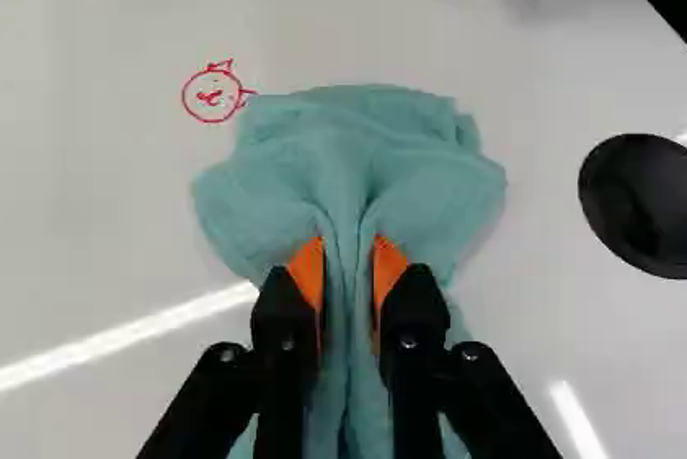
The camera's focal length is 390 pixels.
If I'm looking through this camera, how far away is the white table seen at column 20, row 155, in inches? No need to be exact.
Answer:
approximately 10 inches
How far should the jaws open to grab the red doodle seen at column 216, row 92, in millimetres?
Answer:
approximately 41 millimetres
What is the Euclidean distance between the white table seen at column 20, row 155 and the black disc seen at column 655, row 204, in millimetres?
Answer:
approximately 388 millimetres
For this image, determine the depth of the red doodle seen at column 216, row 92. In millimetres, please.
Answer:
approximately 262 millimetres
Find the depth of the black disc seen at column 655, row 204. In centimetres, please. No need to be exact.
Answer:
approximately 23 centimetres
